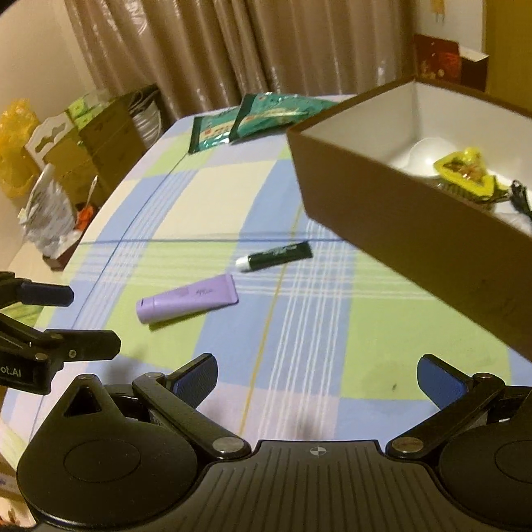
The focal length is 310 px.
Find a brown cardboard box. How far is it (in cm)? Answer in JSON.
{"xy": [108, 146], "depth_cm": 90.6}
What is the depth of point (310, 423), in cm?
22.9
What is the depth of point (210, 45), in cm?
96.4
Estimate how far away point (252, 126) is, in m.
0.490
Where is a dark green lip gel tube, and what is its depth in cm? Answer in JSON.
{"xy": [294, 252], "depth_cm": 32.9}
